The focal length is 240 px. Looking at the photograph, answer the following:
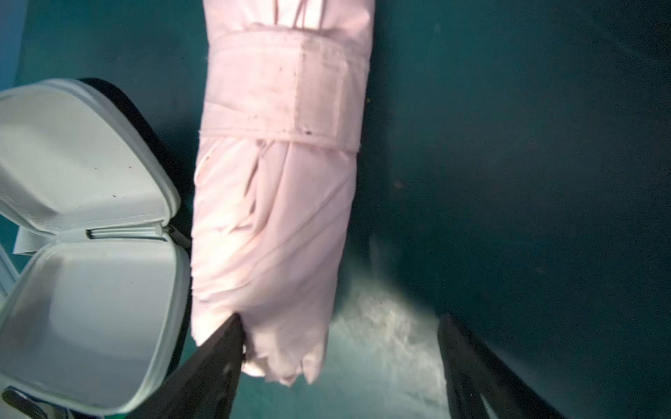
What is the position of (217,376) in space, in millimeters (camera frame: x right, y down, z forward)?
(-41, 57, 81)

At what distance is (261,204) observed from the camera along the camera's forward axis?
0.261 ft

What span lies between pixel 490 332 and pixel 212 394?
0.11 m

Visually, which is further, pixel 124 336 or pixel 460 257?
pixel 124 336

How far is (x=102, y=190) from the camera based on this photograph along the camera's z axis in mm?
167

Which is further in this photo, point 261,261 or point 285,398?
point 285,398

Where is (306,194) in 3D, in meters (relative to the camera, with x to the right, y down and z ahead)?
(-0.010, -0.001, 0.082)

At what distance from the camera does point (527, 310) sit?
0.09 meters

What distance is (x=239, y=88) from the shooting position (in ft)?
0.26

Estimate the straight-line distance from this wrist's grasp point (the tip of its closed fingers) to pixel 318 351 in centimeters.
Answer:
1.2

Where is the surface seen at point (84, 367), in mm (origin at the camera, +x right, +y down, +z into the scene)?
(-158, 100, 149)

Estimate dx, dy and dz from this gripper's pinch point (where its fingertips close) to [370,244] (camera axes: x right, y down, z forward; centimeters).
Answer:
(1.6, -3.1, 1.5)

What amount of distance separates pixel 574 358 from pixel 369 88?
0.412 ft

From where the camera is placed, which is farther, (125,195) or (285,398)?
(125,195)

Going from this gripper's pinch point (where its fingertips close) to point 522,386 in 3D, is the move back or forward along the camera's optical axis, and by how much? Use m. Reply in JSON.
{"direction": "back", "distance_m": 0.032}

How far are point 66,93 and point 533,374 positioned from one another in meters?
0.23

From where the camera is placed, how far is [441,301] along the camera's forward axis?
0.334 ft

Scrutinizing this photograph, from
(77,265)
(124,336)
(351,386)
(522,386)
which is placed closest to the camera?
(522,386)

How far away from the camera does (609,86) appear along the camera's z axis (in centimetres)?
7.8

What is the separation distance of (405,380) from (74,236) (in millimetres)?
252

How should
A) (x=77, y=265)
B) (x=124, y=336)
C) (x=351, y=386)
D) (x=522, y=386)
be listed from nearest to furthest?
(x=522, y=386) → (x=351, y=386) → (x=124, y=336) → (x=77, y=265)

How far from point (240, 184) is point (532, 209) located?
10.7 cm

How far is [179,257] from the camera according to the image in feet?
0.47

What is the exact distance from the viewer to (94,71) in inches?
6.76

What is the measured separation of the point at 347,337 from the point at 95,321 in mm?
184

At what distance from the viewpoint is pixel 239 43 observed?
79mm

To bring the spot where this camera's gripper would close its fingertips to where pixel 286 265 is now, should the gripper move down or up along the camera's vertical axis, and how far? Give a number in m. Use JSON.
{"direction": "up", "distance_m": 0.029}
